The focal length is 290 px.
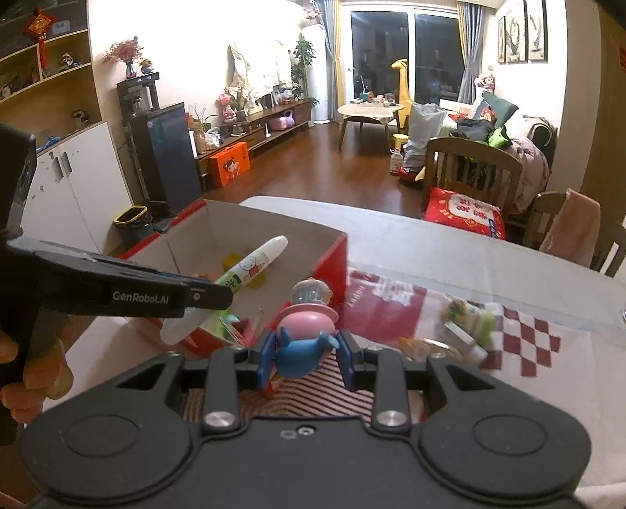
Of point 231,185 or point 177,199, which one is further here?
point 231,185

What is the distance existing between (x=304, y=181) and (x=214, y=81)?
1.550 metres

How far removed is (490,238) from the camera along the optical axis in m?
0.533

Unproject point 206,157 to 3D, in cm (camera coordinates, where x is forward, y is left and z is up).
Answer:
(247.6, 92.7, 103.2)

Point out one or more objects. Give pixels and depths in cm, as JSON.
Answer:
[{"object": "box", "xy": [333, 266], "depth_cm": 36.8}]

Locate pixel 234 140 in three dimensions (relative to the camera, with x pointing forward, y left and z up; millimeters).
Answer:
(2768, 740, 1323)

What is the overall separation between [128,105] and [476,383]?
262.9 cm

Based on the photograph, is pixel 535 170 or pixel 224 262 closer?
pixel 224 262

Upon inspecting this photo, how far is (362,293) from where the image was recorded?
44.5 centimetres

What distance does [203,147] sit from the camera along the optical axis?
8.096 ft

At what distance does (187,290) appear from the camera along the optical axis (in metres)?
0.149

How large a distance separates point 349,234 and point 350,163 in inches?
102.24

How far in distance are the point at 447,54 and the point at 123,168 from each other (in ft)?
15.114

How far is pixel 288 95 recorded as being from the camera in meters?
3.729

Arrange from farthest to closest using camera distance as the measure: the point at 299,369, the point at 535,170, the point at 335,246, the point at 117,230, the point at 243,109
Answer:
the point at 243,109
the point at 117,230
the point at 535,170
the point at 335,246
the point at 299,369

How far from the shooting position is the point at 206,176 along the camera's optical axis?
2572 mm

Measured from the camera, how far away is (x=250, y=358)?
10.2 centimetres

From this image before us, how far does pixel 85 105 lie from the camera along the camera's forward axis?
4.677 feet
